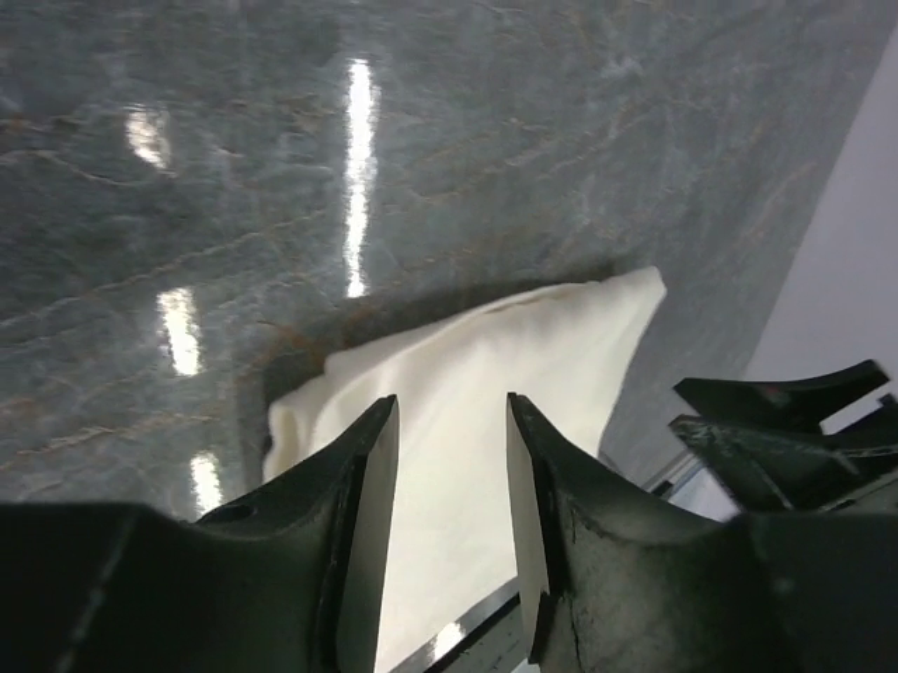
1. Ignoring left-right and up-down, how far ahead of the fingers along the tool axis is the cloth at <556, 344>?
Approximately 3.5 inches.
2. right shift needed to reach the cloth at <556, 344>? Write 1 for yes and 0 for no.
1
